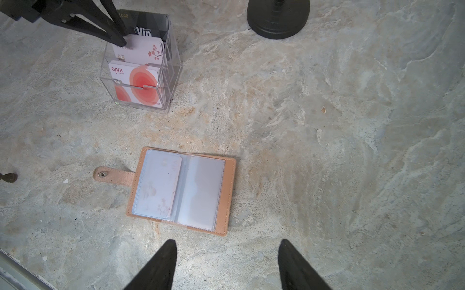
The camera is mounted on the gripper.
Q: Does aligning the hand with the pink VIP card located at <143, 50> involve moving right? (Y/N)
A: N.
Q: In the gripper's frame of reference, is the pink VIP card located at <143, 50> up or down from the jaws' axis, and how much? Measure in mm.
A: 109 millimetres up.
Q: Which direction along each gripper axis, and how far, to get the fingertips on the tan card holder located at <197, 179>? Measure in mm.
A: 45 millimetres to the left, 59 millimetres down, 148 millimetres forward.
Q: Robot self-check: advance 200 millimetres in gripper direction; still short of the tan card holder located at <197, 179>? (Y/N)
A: N.
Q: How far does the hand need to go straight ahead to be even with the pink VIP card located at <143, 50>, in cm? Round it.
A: 23 centimetres.
